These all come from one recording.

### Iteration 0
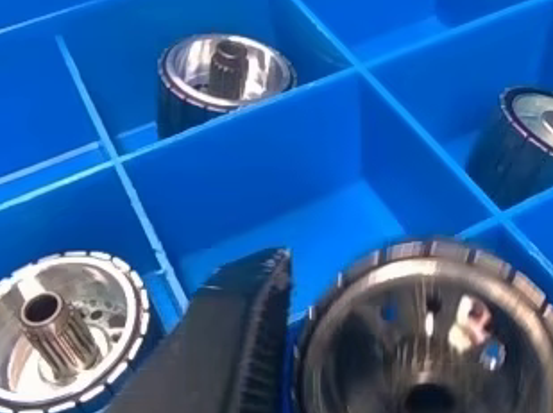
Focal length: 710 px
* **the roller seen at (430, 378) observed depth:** 9.4 cm

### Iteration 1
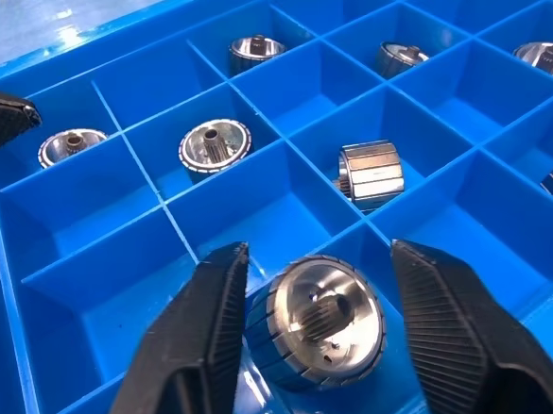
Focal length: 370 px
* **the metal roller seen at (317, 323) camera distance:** 11.2 cm
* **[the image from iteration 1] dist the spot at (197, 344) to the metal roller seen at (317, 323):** 5.6 cm

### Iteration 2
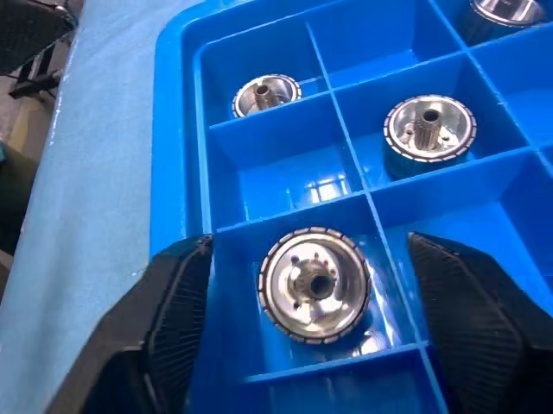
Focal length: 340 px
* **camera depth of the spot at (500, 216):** 12.3 cm
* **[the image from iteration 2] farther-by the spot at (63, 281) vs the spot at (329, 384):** 6.5 cm
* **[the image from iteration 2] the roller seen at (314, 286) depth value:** 10.9 cm
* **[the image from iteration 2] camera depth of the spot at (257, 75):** 17.5 cm
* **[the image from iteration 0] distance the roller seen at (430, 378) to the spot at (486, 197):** 4.6 cm
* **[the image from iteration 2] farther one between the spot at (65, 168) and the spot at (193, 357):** the spot at (65, 168)
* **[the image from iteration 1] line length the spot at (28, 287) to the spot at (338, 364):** 11.0 cm
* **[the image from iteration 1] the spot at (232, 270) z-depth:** 8.1 cm
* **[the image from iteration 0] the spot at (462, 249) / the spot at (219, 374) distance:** 3.7 cm
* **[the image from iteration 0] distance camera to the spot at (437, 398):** 9.5 cm
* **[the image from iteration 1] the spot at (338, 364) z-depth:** 11.0 cm
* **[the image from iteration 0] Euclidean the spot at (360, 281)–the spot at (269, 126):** 6.6 cm
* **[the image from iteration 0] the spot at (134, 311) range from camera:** 12.9 cm
